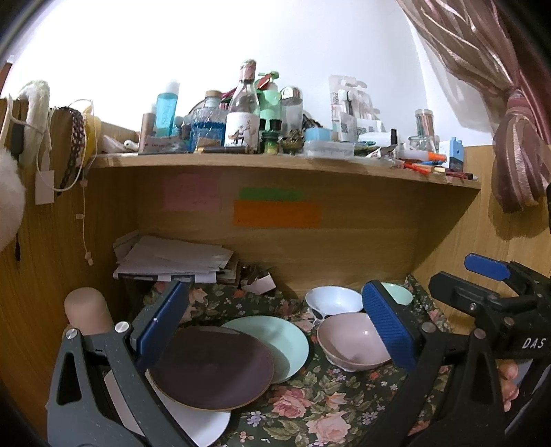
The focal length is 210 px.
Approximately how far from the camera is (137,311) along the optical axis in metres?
0.33

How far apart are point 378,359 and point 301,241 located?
0.32m

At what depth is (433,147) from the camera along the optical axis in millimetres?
354

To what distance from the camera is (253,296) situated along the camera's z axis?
0.41 meters

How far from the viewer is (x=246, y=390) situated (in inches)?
8.48

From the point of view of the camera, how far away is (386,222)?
20.18 inches

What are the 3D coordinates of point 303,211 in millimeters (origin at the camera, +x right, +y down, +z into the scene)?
(68, -22, 494)

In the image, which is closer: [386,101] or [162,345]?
[162,345]

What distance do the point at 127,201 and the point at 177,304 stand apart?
0.45 metres

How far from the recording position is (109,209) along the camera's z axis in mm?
338

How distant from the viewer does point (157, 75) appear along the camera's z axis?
1.327 ft

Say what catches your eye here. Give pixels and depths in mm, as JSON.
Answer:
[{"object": "mint-green plate", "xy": [286, 340], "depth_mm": 367}]

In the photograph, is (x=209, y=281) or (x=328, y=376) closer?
(x=328, y=376)

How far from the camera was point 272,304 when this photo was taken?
42.9 cm

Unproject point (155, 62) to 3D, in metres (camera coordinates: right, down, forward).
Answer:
(-0.335, -0.446, 0.394)

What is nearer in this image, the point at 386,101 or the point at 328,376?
the point at 328,376

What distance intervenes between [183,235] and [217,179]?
16.2cm

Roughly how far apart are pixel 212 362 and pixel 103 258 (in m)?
0.29
